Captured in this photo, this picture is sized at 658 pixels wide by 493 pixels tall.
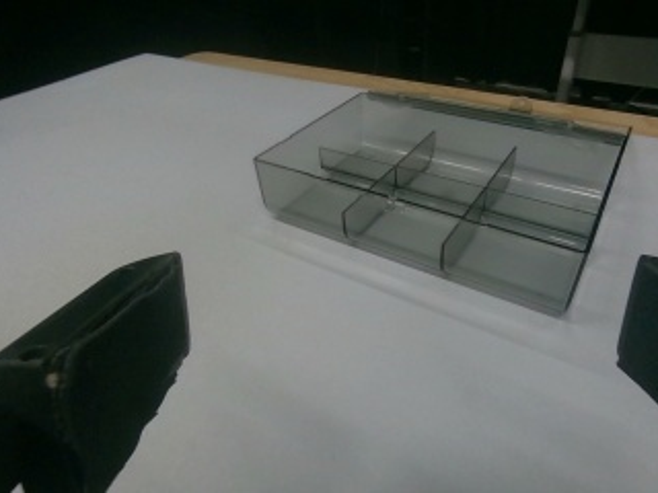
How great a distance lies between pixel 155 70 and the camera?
57.7cm

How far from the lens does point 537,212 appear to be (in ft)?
0.850

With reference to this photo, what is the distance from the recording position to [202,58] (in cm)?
67.8

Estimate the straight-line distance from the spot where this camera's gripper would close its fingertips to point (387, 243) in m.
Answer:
0.128

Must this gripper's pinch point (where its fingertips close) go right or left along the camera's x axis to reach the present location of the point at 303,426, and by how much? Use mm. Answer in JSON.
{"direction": "left", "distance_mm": 26}

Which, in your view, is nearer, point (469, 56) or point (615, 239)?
point (615, 239)

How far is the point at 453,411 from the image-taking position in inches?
6.80

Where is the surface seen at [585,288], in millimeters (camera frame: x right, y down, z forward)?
(129, 21, 216)

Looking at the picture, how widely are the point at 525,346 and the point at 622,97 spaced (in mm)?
2002

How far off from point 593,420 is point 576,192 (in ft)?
0.524

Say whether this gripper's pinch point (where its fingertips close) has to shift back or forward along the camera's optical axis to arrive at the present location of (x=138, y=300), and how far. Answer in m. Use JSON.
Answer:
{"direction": "back", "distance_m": 0.041}

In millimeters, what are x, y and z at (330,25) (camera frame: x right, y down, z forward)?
(6, -770, 1554)

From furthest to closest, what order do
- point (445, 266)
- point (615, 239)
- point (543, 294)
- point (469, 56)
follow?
1. point (469, 56)
2. point (615, 239)
3. point (445, 266)
4. point (543, 294)

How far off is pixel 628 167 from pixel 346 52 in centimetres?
143.7

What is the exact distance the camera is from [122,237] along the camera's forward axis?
0.946ft

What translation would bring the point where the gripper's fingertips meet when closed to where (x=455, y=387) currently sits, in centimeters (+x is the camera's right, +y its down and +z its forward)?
(3.6, 5.0, 6.9)

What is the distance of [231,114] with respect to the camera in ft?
1.447

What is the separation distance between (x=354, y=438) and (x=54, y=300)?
0.590 feet

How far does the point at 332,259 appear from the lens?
0.253 m

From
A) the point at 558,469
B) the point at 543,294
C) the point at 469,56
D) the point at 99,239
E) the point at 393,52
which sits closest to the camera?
the point at 558,469

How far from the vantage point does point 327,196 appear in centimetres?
24.1

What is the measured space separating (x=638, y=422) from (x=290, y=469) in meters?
0.131

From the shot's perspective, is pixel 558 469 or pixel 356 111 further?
pixel 356 111

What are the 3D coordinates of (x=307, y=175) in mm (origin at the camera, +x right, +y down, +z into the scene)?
(-11, -38, 240)

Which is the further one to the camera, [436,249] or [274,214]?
[274,214]

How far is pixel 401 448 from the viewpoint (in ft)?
0.535

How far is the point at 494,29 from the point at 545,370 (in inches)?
80.82
